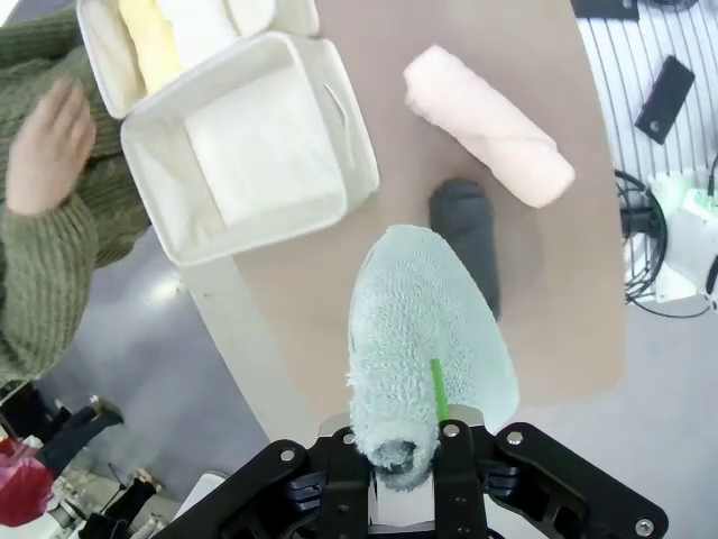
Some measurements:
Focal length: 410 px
If I drew a straight line from the pale teal towel near [421, 316] to the point at [653, 82], how long would it be? Round it.
Answer: The point at [653, 82] lies at a distance from the pale teal towel near [421, 316] of about 65 centimetres.
How far is the point at [65, 511] located from the point at [491, 480]? Round it.
Answer: The actual distance between the point at [65, 511] and the point at [491, 480] is close to 656 centimetres.
Which of the point at [491, 480] and the pale teal towel near [421, 316] is at the greater distance from the camera?
Answer: Out of the point at [491, 480] and the pale teal towel near [421, 316], the one further from the camera is the pale teal towel near [421, 316].
Figure out whether the point at [103, 353] or the point at [653, 82] is nearer the camera.
Answer: Of the point at [653, 82] and the point at [103, 353], the lower depth value goes to the point at [653, 82].
Depth of the point at [65, 511] from the viewer? Round it.
Answer: In this image, the depth of the point at [65, 511] is roughly 396 centimetres.
How far apart, point to point, are the point at [102, 370] and the point at [103, 353]? Round it.
Answer: A straight line from the point at [102, 370] to the point at [103, 353] would be 20 centimetres long.
Depth difference? the point at [102, 370] vs. the point at [654, 418]. Round it.
Answer: Along the optical axis, the point at [102, 370] lies beyond the point at [654, 418] by 105 centimetres.
What depth does the camera see the point at [281, 320] at? Round it.
Answer: The distance between the lens and the point at [281, 320] is 70 centimetres.
